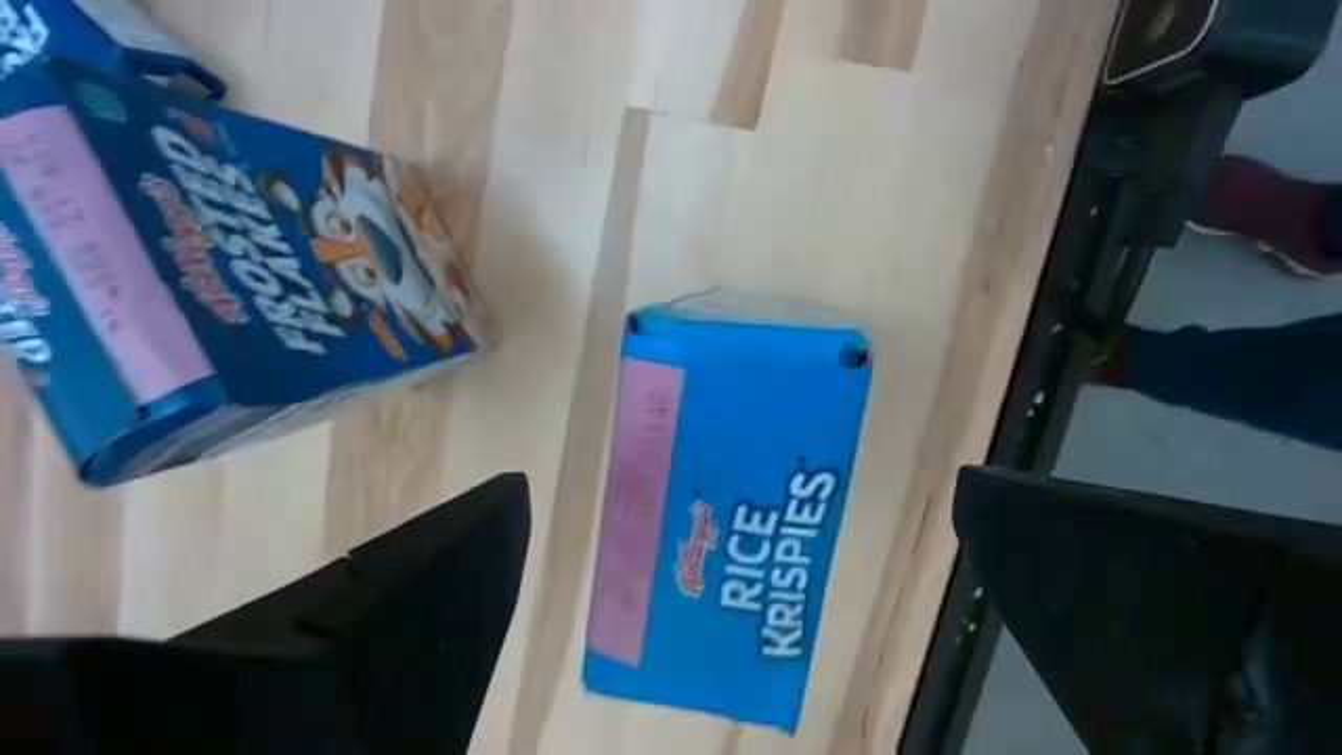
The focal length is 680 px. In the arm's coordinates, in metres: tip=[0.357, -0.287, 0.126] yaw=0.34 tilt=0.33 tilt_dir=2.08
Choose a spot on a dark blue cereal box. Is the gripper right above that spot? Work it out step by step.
Dark blue cereal box: pixel (743, 365)
Going straight down, the gripper lands at: (738, 500)
Error right in the image ≈ 0.000 m
Error up in the image ≈ 0.022 m
Image right, in the arm's axes = (cos(yaw), sin(yaw)) = (cos(0.34), sin(0.34)) = (0.943, 0.333)
Image up, in the arm's axes = (-sin(yaw), cos(yaw)) = (-0.333, 0.943)
Move = error right × image right + error up × image up = 0.000 × (0.943, 0.333) + 0.022 × (-0.333, 0.943) = (-0.007, 0.021) m
Target = tip + move = (0.357, -0.287) + (-0.007, 0.021) = (0.350, -0.266) m
Distance to move = √((-0.007)² + 0.021²) = 0.022 m
Lined up (within 0.02 m)? 0.022 ≥ 0.02, so no
